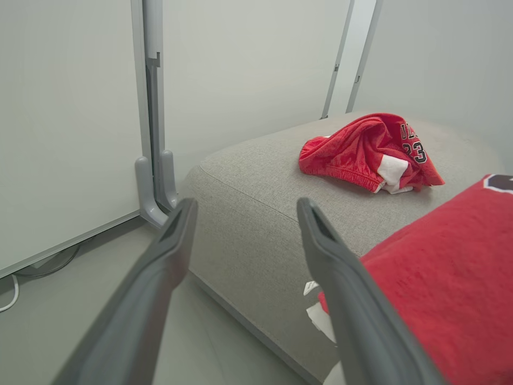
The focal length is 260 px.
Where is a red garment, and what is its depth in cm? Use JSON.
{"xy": [345, 156], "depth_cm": 39.9}
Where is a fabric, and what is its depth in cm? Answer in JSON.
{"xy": [247, 184], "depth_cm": 44.4}
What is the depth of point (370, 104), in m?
1.343
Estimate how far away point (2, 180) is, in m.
0.492
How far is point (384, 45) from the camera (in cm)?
121.6
